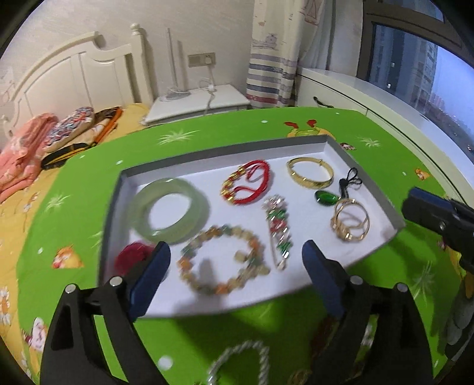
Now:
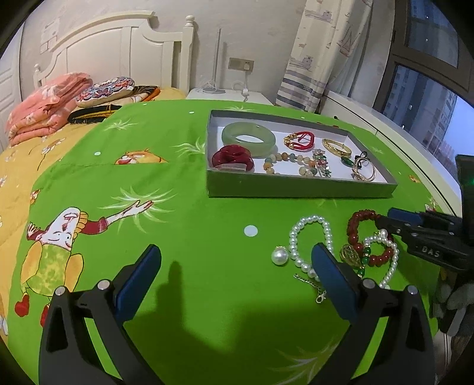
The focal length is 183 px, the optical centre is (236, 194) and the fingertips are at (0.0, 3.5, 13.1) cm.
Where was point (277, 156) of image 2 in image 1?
[202, 236]
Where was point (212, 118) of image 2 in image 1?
[126, 182]
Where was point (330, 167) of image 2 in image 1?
[292, 228]
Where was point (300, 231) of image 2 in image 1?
[222, 366]
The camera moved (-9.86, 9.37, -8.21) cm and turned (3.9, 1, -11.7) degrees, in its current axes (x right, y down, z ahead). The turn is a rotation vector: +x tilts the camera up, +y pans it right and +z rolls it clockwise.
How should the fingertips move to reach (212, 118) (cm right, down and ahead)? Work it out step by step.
In image 1: (126, 182)
Lens distortion: too large to triangulate
Estimated depth ~ 27.4 cm
Right of the camera ~ -3.9 cm
Down from the camera ~ -12.2 cm
Offset = (right, down, depth) - fingertips = (-3.9, -12.2, 27.4) - (0.0, 3.5, 13.1) = (-3.9, -15.7, 14.3) cm
Would the fingertips close on that exact spot? no
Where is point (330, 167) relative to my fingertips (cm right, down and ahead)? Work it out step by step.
In image 1: (292, 228)
Lens distortion: significant, but it mostly cancels in the depth
Without the rotation = (292, 228) rotated by (-3.9, -1, 11.7) degrees = (280, 251)
Parallax in y = 251 - 167 = 84 px
Pixels from centre = 251 - 194 = 57 px
Depth = (focal length * move down - pixels from centre * move ahead) / parallax = (183 * 9.37 - 57 * (-8.21)) / 84 = (1714.71 - (-467.97)) / 84 = 2182.68 / 84 = 26.0 cm
Right of the camera ~ 14.8 cm
Down from the camera ~ -4.3 cm
Offset = (right, down, depth) - fingertips = (14.8, -4.3, 26.0) - (0.0, 3.5, 13.1) = (14.8, -7.8, 12.9) cm
Would the fingertips close on that exact spot? no
